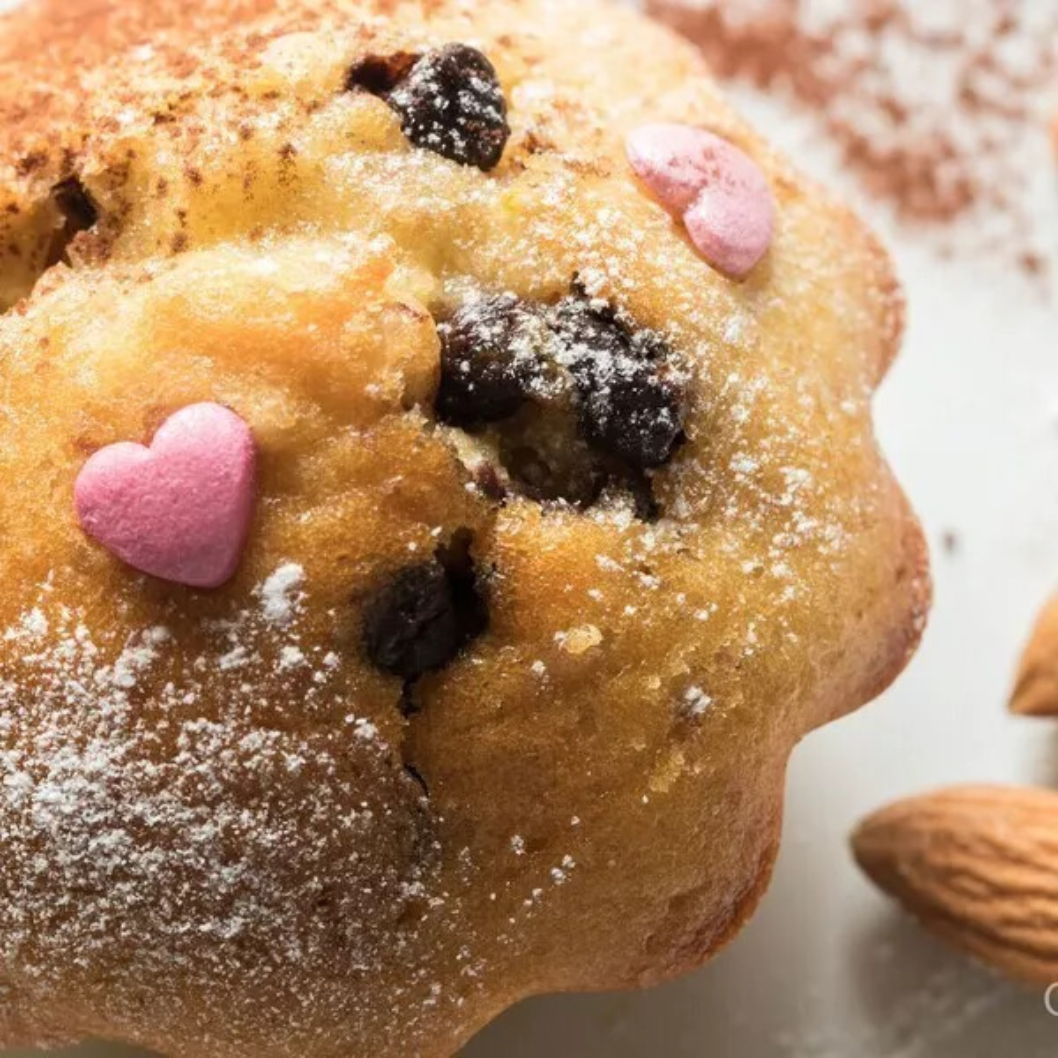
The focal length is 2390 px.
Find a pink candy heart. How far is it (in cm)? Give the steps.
Pixel: (175, 498)
Edges: (99, 542), (254, 450)
Size in pixels = sqrt((254 - 99)**2 + (542 - 450)**2) = 180 px
Actual size ~ 1.0 cm
Distance from the camera = focal length * actual size / size in pixels = 2390 * 1.0 / 180 = 13.3 cm
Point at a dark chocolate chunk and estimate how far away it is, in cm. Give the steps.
Pixel: (619, 383)
Edges: (572, 297), (663, 462)
Size in pixels = sqrt((663 - 572)**2 + (462 - 297)**2) = 188 px
Actual size ~ 1.1 cm
Distance from the camera = focal length * actual size / size in pixels = 2390 * 1.1 / 188 = 14.0 cm
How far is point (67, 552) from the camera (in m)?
0.138
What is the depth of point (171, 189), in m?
0.143
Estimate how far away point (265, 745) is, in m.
0.139
